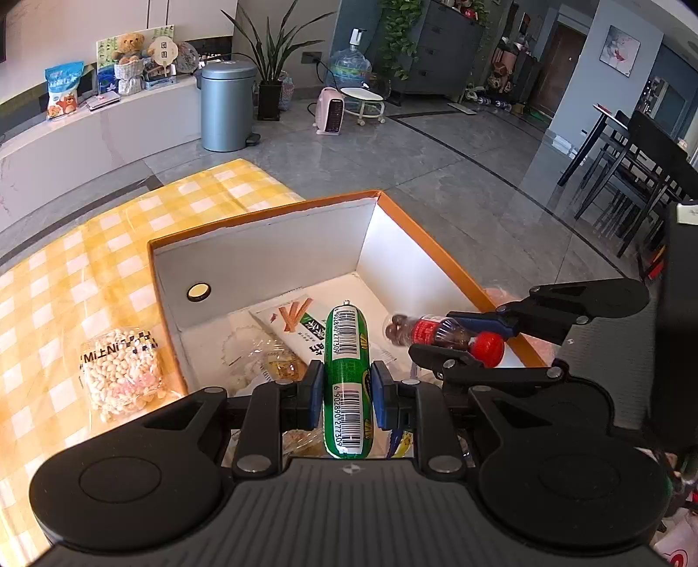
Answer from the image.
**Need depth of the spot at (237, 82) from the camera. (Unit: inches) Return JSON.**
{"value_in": 42.9}

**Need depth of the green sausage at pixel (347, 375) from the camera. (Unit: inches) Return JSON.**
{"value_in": 5.4}

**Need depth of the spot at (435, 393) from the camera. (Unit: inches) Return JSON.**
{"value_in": 3.7}

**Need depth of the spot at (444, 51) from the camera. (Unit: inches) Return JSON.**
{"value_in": 83.1}

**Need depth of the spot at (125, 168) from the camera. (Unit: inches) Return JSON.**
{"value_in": 44.1}

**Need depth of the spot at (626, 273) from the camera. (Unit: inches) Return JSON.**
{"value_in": 57.3}

